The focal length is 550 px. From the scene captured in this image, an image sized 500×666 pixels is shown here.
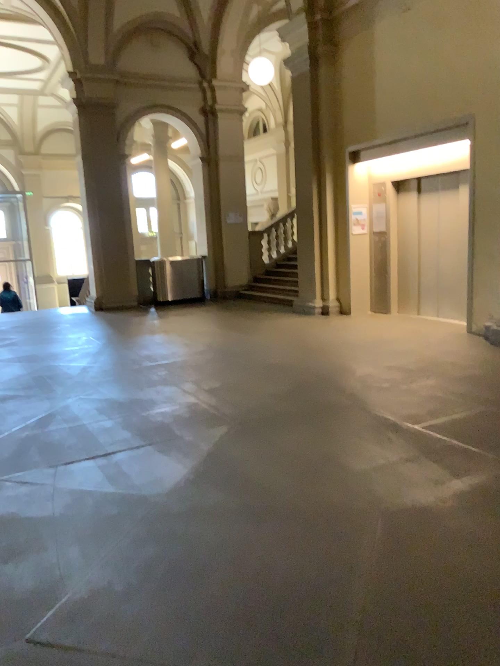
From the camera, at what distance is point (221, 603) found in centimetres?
210

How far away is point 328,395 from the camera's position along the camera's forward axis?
4719mm

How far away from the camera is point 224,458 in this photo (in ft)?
11.5

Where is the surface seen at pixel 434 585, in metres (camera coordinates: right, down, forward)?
(0.71, 0.99, 2.16)

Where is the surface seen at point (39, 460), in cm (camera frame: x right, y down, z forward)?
(-138, 84, 361)

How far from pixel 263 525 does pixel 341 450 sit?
1034 millimetres

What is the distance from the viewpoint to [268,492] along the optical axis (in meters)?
3.02

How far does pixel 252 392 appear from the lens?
4910 millimetres

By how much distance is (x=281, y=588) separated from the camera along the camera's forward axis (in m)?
2.18

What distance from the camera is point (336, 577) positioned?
2232 millimetres

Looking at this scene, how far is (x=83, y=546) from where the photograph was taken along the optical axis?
2555mm

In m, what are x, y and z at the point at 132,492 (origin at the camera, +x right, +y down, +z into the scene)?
(-0.66, 0.90, 3.10)

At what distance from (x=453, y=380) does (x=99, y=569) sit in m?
3.62

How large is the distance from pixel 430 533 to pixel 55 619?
162 cm

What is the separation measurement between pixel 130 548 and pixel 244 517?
57 centimetres

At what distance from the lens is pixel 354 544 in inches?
97.3

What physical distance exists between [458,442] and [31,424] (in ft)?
10.3
